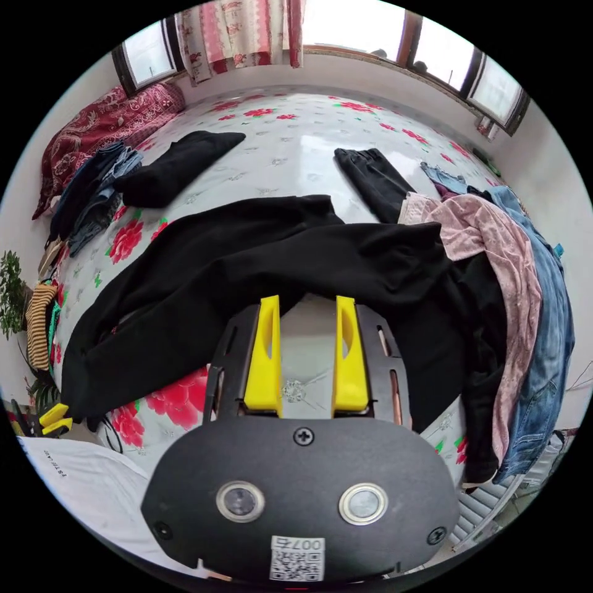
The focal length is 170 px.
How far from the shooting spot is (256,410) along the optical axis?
60mm

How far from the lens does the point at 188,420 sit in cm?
19.9

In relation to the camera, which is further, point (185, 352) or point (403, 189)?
point (403, 189)

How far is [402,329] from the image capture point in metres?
0.238

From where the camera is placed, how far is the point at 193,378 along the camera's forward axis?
218 millimetres

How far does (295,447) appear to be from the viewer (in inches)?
1.63

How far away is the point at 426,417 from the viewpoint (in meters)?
0.202

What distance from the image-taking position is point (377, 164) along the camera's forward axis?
0.334 metres

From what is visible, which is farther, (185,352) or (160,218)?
(160,218)

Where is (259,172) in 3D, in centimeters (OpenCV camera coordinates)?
(-8.9, -30.4, 33.1)

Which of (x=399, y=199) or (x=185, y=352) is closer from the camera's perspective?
(x=185, y=352)

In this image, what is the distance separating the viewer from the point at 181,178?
0.948 feet

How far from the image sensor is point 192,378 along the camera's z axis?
0.218 m

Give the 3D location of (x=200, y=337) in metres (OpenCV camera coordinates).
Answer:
(-0.138, 0.048, 0.221)

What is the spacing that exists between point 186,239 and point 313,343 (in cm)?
28.6

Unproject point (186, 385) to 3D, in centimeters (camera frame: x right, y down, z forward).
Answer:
(-16.9, 12.3, 21.4)

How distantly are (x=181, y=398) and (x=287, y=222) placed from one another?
1.097ft

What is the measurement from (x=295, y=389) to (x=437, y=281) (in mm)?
286

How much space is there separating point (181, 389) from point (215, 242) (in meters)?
0.243

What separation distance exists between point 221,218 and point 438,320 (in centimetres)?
42.5

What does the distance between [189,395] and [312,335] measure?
20.8cm
